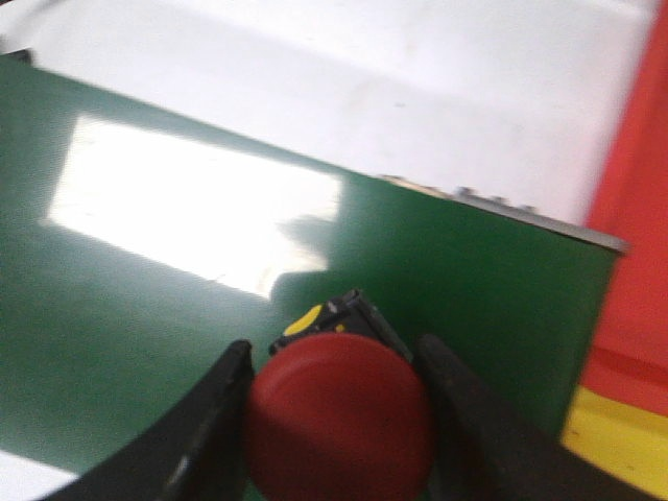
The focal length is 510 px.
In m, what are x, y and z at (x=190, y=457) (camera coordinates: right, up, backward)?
(-0.019, -0.030, -0.070)

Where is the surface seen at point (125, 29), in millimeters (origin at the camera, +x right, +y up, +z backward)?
(-115, 117, -292)

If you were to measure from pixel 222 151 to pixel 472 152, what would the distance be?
0.479 ft

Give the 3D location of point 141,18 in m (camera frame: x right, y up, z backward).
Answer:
(-0.107, 0.124, -0.293)

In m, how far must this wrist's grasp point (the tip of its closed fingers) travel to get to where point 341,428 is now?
0.025

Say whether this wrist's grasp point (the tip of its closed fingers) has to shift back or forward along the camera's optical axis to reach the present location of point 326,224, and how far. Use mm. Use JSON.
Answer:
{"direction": "forward", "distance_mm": 95}

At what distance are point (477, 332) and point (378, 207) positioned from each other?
2.56 inches

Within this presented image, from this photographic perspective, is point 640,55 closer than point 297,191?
No

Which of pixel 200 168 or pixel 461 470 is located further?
pixel 200 168

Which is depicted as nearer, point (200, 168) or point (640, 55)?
point (200, 168)

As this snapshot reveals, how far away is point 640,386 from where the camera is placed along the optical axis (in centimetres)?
24.7

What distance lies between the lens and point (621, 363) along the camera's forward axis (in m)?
0.260

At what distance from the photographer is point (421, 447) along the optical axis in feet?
0.301

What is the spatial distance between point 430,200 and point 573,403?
0.100 m

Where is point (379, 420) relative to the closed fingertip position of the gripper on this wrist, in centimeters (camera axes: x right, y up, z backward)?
(0.6, -0.1, 2.4)

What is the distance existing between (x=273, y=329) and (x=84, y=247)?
0.084 m

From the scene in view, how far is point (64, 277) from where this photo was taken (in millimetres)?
209

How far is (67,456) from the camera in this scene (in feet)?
0.667

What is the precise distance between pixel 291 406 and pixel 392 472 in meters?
0.021

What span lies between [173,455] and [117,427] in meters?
0.154

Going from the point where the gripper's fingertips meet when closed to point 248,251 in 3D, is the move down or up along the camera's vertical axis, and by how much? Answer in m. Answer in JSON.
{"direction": "up", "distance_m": 0.027}

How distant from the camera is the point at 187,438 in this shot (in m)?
0.075

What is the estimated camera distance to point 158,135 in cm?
21.3

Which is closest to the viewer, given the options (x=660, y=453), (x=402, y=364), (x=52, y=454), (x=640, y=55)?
(x=402, y=364)

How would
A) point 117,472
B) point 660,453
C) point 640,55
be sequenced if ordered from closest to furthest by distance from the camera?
point 117,472 → point 660,453 → point 640,55

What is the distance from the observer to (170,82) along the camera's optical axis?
289 millimetres

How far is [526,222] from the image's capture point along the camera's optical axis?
0.213m
